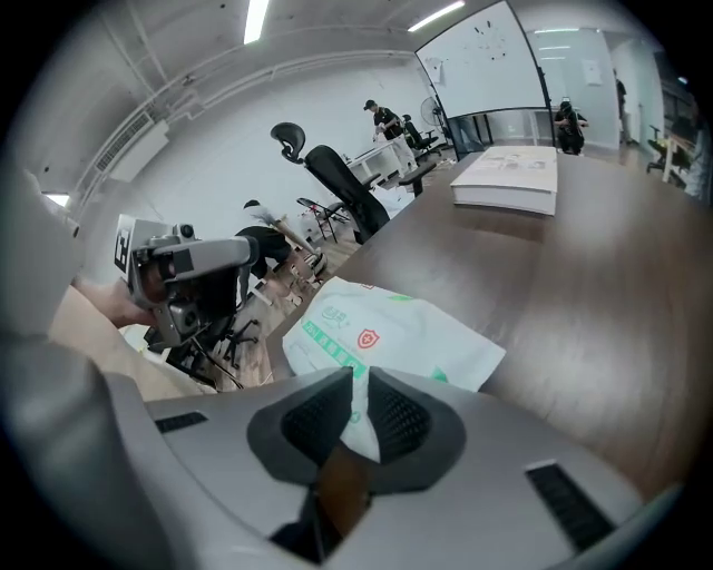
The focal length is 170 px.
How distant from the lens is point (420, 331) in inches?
4.52

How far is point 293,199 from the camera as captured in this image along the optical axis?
264.9 centimetres

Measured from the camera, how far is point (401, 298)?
0.501ft

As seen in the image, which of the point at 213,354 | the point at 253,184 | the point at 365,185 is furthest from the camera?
the point at 253,184

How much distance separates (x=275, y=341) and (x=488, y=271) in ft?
1.06

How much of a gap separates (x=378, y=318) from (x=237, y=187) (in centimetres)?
323.4

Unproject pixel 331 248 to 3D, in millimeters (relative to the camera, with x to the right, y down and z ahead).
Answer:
(-431, -546, 2402)

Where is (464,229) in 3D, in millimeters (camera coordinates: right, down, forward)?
(152, -83, 219)

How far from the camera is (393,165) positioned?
3.40 meters

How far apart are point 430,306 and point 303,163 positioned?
0.97 metres

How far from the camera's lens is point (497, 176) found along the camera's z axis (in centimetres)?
20.4

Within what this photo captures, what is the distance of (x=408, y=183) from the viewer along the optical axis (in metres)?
0.74

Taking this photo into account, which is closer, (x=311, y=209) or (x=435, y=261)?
(x=435, y=261)

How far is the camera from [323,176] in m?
0.89

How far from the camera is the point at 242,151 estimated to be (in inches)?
75.70

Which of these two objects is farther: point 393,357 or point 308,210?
point 308,210

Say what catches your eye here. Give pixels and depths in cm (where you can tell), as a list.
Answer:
- pack (390, 328): 12.5 cm
- book (511, 179)

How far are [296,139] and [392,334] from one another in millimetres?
896
